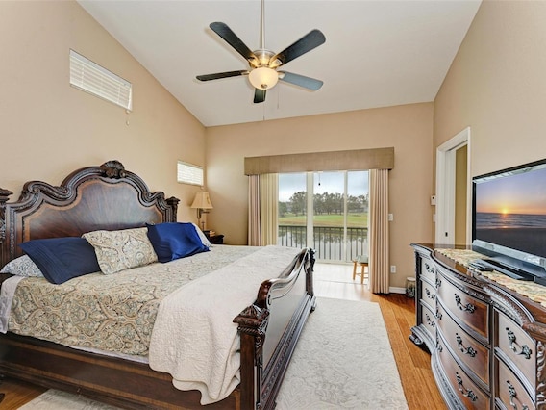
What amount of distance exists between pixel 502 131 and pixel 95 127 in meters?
4.02

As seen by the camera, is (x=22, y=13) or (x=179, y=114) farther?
(x=179, y=114)

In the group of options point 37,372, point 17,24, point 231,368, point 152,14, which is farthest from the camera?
point 152,14

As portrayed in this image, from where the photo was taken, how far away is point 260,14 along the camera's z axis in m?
2.85

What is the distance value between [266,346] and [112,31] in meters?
3.78

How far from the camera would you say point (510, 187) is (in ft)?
5.54

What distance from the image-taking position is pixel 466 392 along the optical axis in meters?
1.65

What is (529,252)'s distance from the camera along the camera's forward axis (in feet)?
4.88

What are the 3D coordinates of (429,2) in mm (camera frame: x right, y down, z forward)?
(1450, -1876, 2558)

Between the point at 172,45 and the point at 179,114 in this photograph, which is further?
the point at 179,114

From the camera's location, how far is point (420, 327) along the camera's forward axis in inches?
106

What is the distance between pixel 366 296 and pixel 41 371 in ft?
11.9

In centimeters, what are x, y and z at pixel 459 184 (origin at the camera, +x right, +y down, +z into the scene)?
(256, -28, 376)

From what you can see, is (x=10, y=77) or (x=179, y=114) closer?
(x=10, y=77)

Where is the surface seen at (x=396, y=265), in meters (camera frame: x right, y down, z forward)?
(1.89, 0.92, 4.23)

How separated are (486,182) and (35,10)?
4134mm

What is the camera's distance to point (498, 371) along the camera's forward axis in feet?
4.58

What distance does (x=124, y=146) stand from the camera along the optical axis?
11.6ft

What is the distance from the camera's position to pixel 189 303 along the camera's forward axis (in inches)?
66.2

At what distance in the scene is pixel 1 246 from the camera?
2298 millimetres

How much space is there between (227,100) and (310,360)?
3.73 m

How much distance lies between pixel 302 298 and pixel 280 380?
3.47ft

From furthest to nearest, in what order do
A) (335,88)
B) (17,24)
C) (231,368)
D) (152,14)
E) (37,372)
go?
(335,88)
(152,14)
(17,24)
(37,372)
(231,368)
